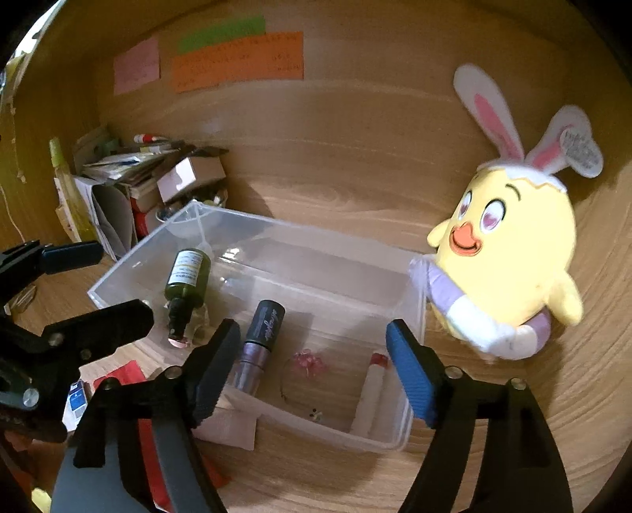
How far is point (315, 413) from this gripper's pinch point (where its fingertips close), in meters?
0.09

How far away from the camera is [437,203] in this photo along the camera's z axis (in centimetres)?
27.1

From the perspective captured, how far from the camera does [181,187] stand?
0.894 ft

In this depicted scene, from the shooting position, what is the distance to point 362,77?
205 millimetres

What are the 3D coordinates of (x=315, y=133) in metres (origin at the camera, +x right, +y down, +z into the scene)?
(0.004, -0.154, 0.265)

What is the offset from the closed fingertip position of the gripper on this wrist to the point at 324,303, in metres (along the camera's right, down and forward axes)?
(0.013, 0.007, 0.123)

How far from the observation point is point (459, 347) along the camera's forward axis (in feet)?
0.68

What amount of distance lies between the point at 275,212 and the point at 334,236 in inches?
6.29

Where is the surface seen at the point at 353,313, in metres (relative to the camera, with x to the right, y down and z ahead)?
(0.043, 0.053, 0.243)

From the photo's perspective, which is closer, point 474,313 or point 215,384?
point 215,384

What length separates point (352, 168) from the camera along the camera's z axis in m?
0.28

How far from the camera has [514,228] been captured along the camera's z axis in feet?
0.43

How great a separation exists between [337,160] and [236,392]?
26.5 centimetres

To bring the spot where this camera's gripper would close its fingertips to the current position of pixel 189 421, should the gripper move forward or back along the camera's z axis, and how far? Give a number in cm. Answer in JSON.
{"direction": "back", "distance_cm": 7.2}

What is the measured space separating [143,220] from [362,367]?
33.9cm

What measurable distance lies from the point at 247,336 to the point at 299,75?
0.925 feet

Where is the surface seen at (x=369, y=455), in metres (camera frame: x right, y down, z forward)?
(0.044, 0.146, 0.138)

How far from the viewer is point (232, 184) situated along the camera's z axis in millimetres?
340

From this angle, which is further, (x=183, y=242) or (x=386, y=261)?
(x=183, y=242)

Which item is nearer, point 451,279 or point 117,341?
point 117,341

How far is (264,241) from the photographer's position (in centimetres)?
25.1

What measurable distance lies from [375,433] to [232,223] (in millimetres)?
240

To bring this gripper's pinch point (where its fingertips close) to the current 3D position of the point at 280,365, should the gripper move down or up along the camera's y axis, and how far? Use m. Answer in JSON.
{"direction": "down", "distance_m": 0.053}

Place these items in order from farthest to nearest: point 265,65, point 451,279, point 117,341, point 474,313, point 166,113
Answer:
point 166,113
point 265,65
point 451,279
point 474,313
point 117,341

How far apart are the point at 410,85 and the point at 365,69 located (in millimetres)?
51

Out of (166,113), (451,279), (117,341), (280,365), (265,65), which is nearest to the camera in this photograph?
(117,341)

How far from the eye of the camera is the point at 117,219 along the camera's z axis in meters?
0.26
